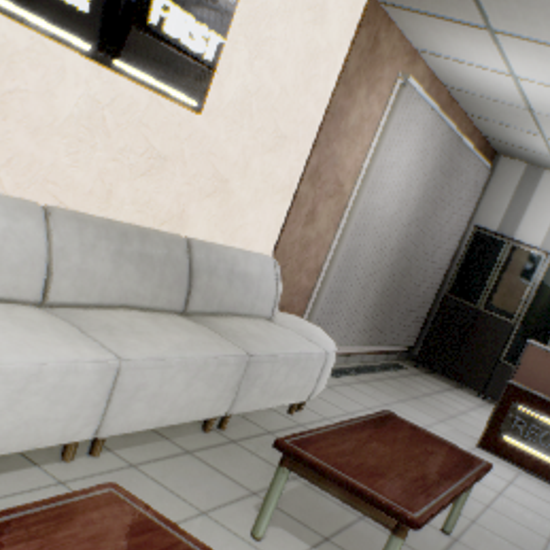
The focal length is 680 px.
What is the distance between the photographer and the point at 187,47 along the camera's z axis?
13.9ft

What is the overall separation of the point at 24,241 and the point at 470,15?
12.0ft

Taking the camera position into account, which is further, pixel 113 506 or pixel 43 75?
pixel 43 75

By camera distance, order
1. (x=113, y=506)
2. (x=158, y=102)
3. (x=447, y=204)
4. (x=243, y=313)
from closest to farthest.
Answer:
1. (x=113, y=506)
2. (x=158, y=102)
3. (x=243, y=313)
4. (x=447, y=204)

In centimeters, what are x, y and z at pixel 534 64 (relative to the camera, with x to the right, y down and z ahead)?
(210, -165, 573)

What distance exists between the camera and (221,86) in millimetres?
4680

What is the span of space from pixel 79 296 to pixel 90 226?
39 centimetres

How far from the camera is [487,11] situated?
507 centimetres

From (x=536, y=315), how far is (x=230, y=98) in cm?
609

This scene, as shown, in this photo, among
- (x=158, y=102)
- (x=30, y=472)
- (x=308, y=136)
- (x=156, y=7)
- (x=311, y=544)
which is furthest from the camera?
(x=308, y=136)

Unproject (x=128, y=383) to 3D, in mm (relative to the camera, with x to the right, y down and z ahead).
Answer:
(-739, 566, 3422)

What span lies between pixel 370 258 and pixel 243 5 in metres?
3.52

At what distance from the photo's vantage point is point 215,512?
3368 mm

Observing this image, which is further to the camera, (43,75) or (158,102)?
(158,102)

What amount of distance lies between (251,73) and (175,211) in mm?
1075

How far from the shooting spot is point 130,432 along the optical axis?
362cm

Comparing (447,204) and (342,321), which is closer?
(342,321)

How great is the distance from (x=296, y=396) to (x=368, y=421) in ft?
4.00

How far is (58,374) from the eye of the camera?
2.99m

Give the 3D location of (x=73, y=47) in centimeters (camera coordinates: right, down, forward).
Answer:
(-98, -108, 358)

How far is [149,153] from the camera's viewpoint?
4.34 metres

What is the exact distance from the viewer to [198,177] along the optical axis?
15.8 ft

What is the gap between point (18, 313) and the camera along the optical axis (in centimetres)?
327
